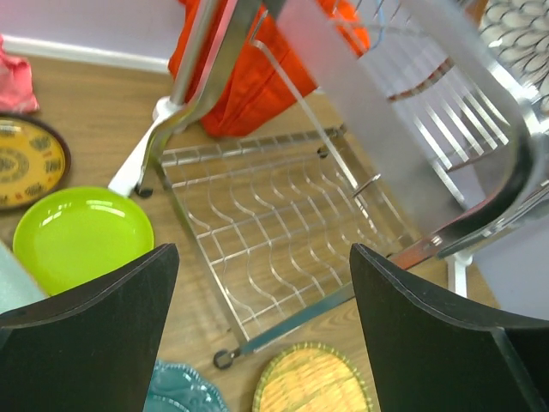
Input: The plate @ [79, 233] stays where it is. Does the rack @ [273, 209] need to be moved left or right to reach it?
Output: Left.
Input: If the gripper travels 40 cm the way it's pointing, do its fingertips pass the point level with the plate @ [79, 233]?
Output: Yes.
Input: Would 10 cm of travel straight ahead put the fingertips short of the rack @ [273, 209]?
Output: Yes.
